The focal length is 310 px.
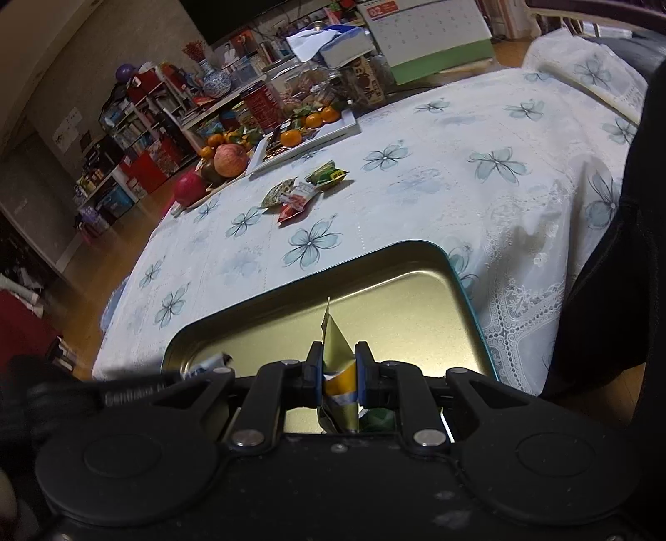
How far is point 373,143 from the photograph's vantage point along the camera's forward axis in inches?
19.11

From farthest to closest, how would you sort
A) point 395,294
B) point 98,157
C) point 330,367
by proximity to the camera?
point 98,157 → point 395,294 → point 330,367

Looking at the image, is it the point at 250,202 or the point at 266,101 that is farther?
the point at 266,101

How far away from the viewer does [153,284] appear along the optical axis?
20.30 inches

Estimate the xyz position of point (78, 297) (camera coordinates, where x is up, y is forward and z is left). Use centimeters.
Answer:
(-20.9, 201.0, 232.7)

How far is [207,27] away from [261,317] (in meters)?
3.079

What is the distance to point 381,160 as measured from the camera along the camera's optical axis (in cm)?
44.0

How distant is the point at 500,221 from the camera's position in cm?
25.4

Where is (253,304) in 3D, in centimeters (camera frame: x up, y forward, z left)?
(-3.1, 29.8, 8.7)

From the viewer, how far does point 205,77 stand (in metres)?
2.147

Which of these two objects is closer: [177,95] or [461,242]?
[461,242]

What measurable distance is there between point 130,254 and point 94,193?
5.705 ft

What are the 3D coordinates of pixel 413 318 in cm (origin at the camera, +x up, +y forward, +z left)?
(-3.5, 24.3, -5.7)

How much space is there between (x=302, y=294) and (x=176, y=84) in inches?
120.20

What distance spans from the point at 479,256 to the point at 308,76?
716mm

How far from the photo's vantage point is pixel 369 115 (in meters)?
0.577

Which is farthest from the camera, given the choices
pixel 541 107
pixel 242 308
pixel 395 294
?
pixel 541 107

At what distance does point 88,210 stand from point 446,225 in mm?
3982

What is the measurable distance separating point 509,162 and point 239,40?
293.5 centimetres

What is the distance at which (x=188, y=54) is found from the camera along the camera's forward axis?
1.988 m

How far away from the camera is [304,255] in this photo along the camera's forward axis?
1.190 feet

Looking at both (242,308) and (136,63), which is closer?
(242,308)

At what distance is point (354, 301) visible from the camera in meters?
0.278
